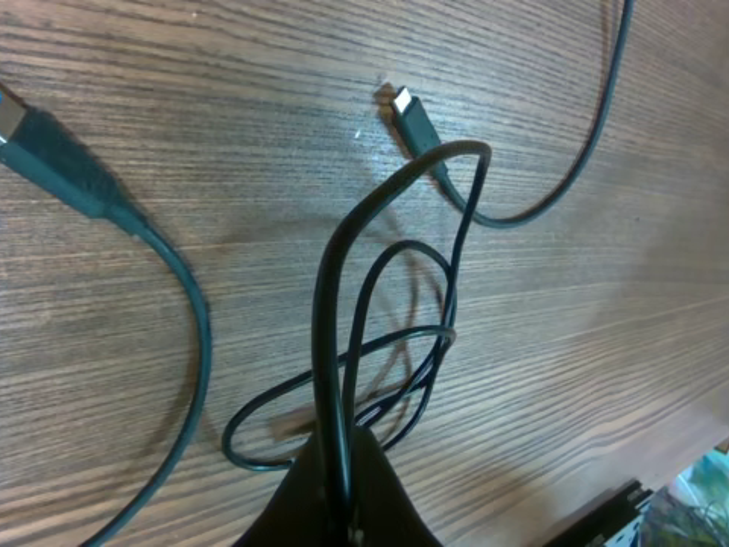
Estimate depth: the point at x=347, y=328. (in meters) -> 0.202 meters
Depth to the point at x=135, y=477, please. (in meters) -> 0.167 meters
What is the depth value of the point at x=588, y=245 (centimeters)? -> 29.9 centimeters
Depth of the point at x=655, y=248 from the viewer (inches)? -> 14.2 inches
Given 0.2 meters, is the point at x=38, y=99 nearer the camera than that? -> yes
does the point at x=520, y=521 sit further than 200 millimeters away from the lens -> yes
